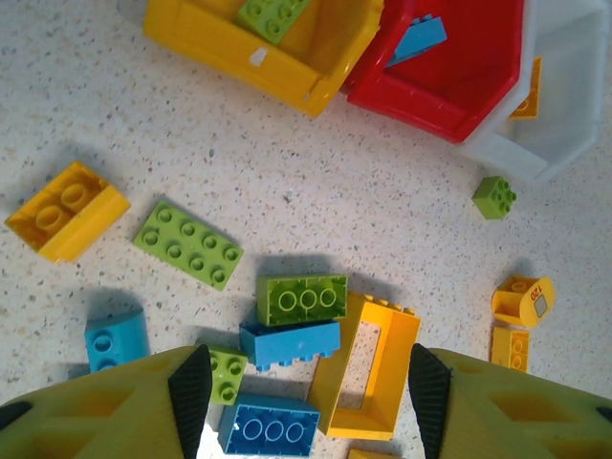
- If the camera were rotated 180 degrees about its viewing axis, would the blue brick located at [418, 38] appear to the left of the gripper?
- Yes.
- If the blue brick located at [418, 38] rolls and bumps the loose legos located at [301, 299], does the loose legos located at [301, 299] get pushed left or right as the camera sees it?
- Left.
